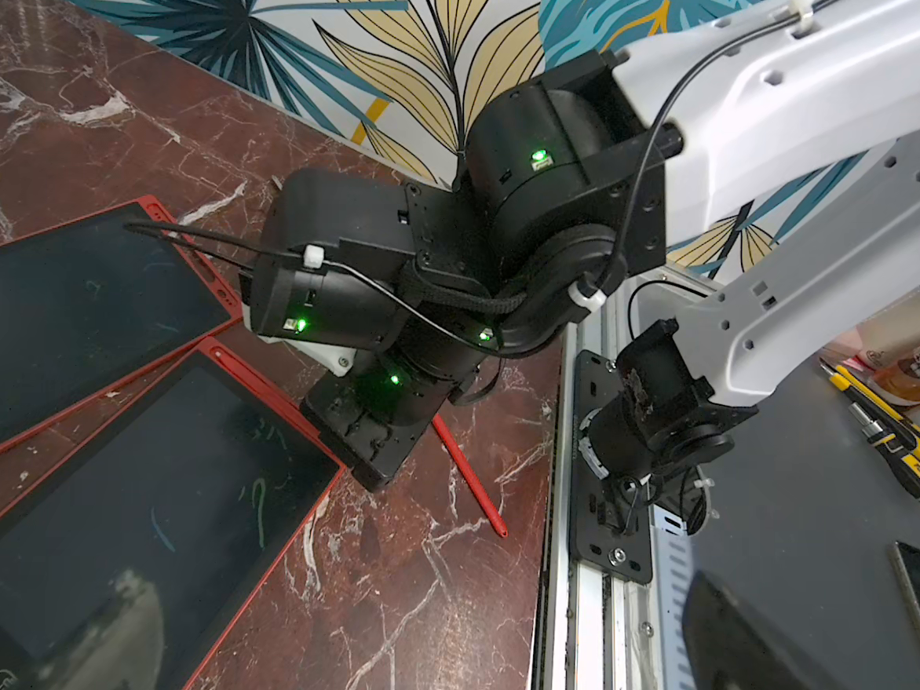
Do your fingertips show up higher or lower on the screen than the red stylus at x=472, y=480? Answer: In the image, the fingertips appear lower than the red stylus at x=472, y=480.
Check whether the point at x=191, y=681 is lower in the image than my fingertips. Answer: Yes.
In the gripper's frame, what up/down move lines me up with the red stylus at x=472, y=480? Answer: You'd move 227 millimetres down.
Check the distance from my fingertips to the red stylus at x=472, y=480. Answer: I'd put it at 342 millimetres.
